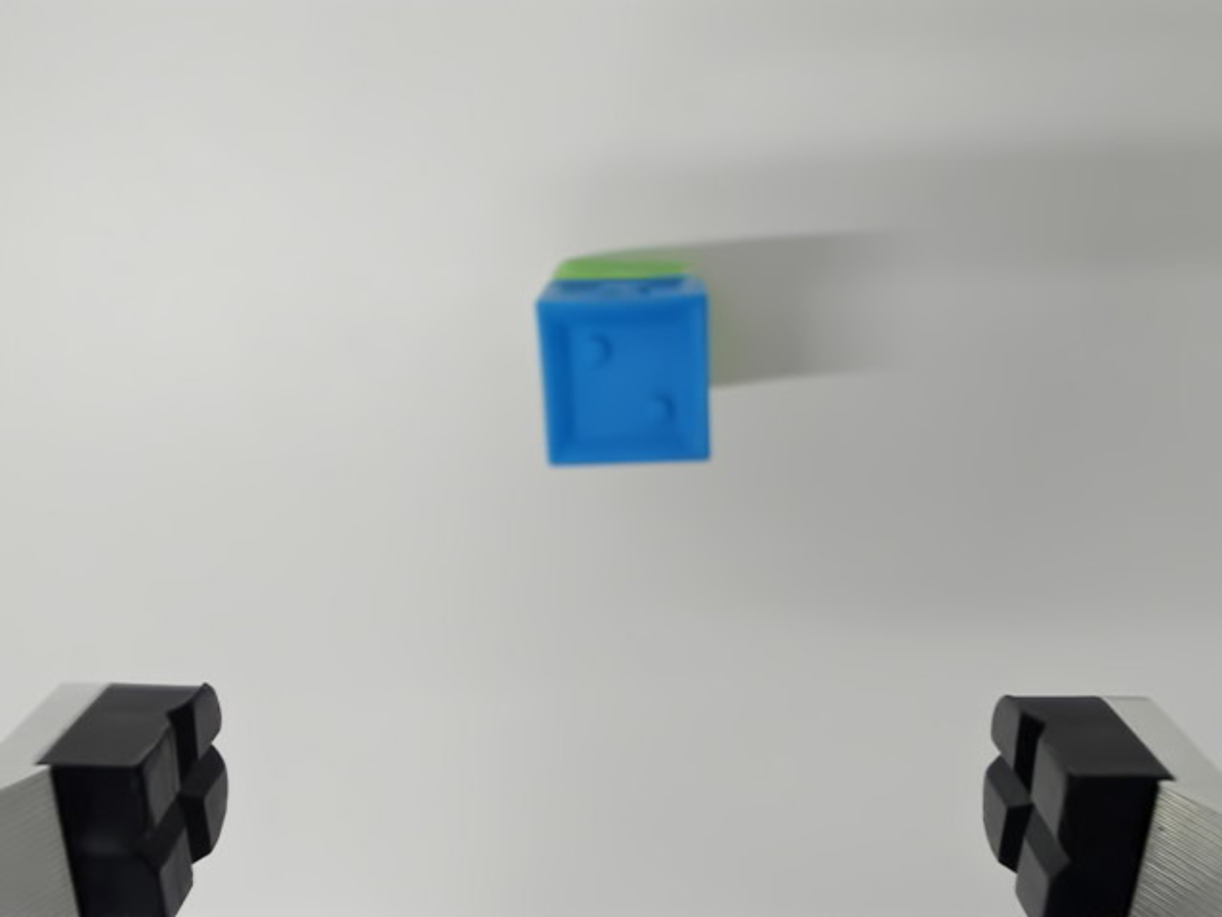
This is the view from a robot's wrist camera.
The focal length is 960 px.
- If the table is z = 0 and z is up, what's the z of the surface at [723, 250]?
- About 0.0 cm
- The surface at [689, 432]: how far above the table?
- About 10.1 cm
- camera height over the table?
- About 40.2 cm
